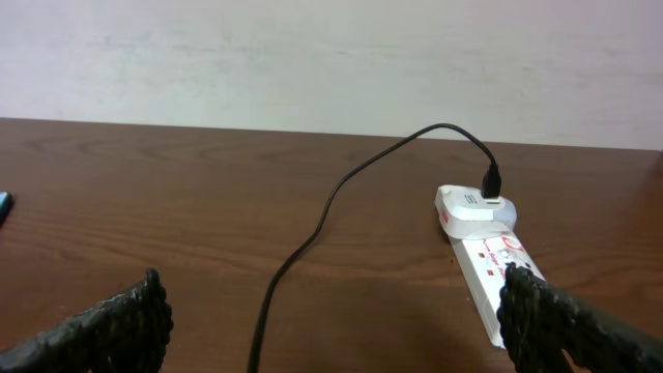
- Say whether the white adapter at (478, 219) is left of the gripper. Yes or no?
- No.
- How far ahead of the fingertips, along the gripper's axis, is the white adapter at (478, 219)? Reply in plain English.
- The white adapter at (478, 219) lies ahead of the gripper tips, along the gripper axis, by 20.6 cm.
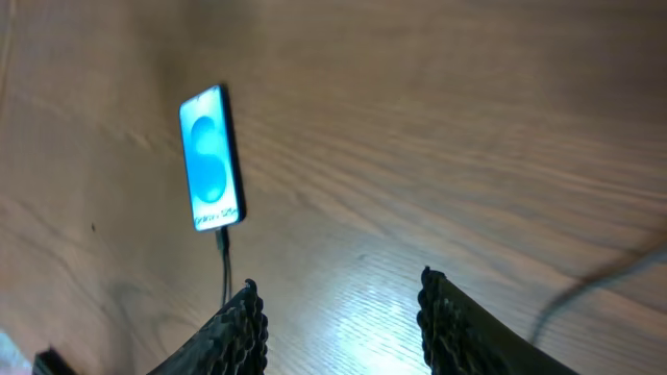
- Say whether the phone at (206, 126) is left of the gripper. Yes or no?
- Yes.
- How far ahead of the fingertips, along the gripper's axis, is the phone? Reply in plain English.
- The phone lies ahead of the gripper tips, along the gripper axis, by 30.5 cm.
